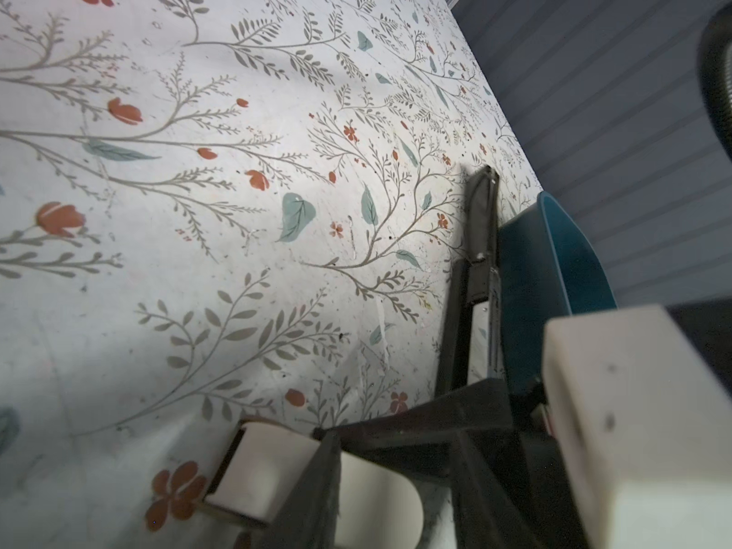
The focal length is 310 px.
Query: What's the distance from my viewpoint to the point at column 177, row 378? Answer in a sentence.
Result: It's 12 centimeters away.
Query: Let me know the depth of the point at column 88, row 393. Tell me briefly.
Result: 10 centimeters from the camera.
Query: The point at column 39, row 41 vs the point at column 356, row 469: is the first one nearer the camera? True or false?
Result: False
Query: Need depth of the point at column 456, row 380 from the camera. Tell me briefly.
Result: About 20 centimeters from the camera.
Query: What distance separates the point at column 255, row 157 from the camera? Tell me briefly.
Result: Depth: 17 centimeters.
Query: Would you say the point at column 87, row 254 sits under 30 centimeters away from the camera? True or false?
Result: True
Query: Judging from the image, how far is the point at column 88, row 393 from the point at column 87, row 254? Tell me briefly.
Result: Roughly 4 centimeters in a straight line.
